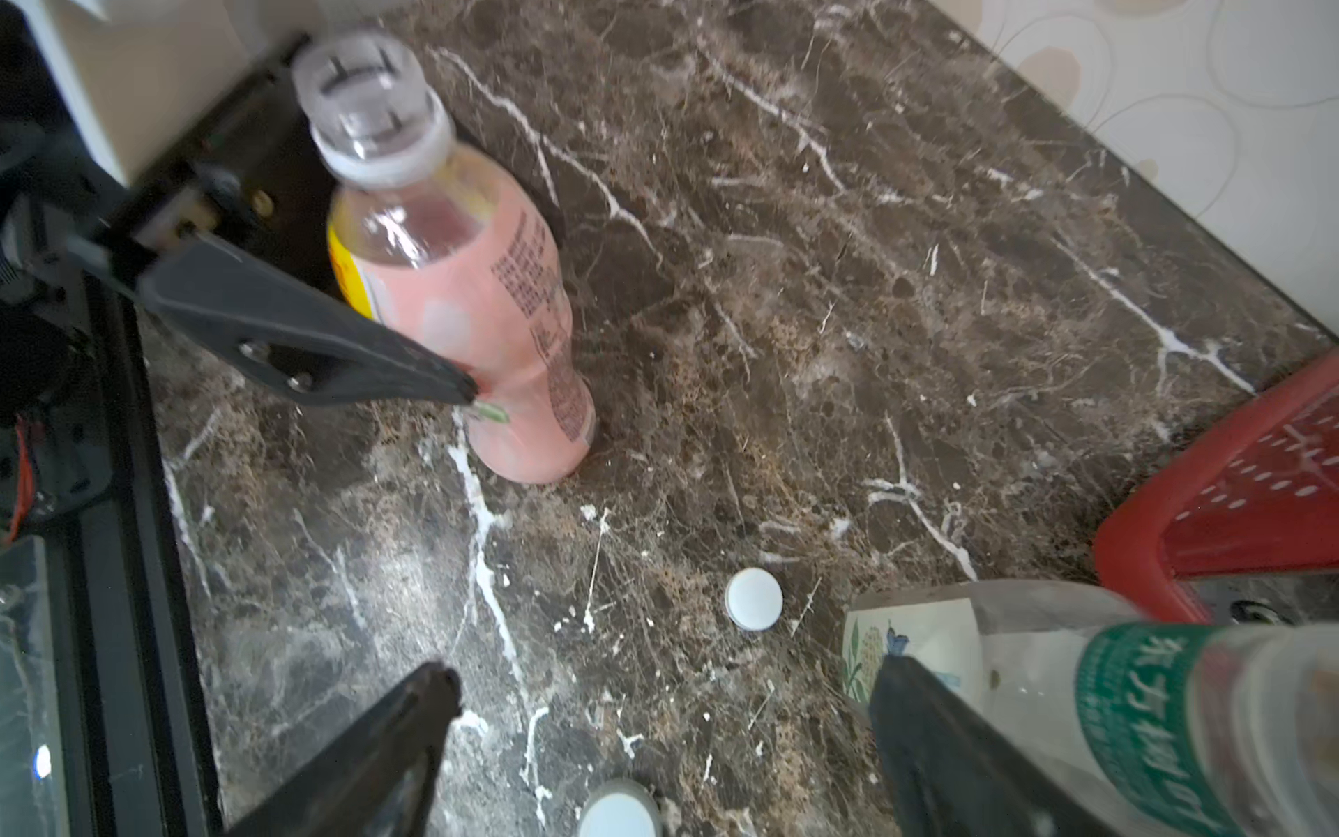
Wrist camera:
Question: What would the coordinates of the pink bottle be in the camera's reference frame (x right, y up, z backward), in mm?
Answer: (-64, 44, -135)

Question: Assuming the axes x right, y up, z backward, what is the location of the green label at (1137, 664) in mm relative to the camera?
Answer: (103, -51, -103)

